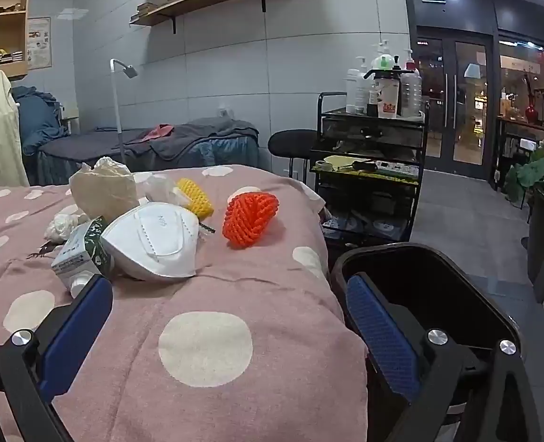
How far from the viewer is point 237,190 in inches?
19.68

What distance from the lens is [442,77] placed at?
130.90 inches

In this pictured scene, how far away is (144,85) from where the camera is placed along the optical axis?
1850 mm

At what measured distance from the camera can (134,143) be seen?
1.064m

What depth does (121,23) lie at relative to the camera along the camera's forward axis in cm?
172.5

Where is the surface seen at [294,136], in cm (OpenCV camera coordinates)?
(10.7, -37.5, 126.7)

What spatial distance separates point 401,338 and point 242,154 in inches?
50.20

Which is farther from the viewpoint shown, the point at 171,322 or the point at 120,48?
the point at 120,48

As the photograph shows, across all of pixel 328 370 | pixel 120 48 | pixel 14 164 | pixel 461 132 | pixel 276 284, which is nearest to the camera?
pixel 328 370

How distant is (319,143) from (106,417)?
0.892m

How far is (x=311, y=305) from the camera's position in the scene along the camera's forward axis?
0.249 meters

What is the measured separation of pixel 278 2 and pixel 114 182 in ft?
4.569

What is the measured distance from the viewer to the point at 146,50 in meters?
1.714

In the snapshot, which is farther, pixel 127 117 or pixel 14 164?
pixel 127 117

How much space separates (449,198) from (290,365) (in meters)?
3.340

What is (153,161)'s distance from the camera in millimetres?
1003

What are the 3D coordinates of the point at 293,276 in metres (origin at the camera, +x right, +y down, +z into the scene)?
(0.022, 0.056, 0.290)
